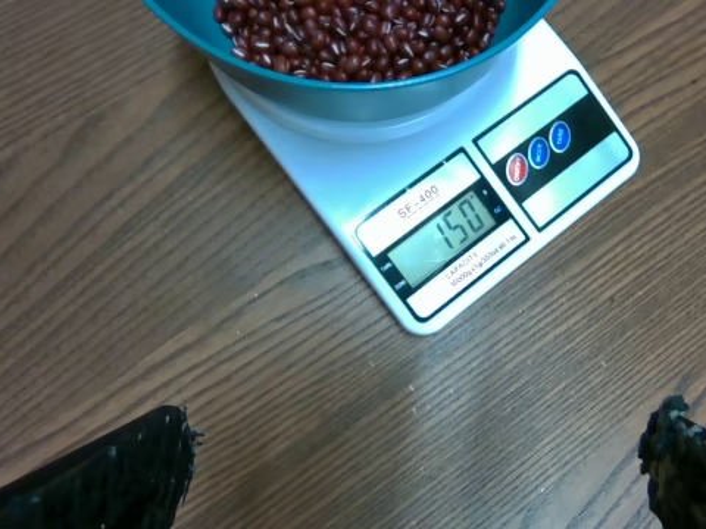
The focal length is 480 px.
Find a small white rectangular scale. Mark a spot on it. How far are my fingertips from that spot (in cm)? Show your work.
Where the fingertips would meet: at (421, 435), depth ≈ 9.5 cm
Small white rectangular scale: at (441, 199), depth ≈ 22.7 cm
Ahead = object depth - fingertip depth = 22.7 - 9.5 = 13.2 cm
Right of the fingertips ≈ 0.8 cm
Down from the fingertips ≈ -6.5 cm
Total distance = √(ahead² + right² + down²) = √(13.2² + 0.8² + (-6.5)²) = 14.7 cm
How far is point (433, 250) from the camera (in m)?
0.225
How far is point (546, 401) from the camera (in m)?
0.236
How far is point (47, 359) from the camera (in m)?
0.217
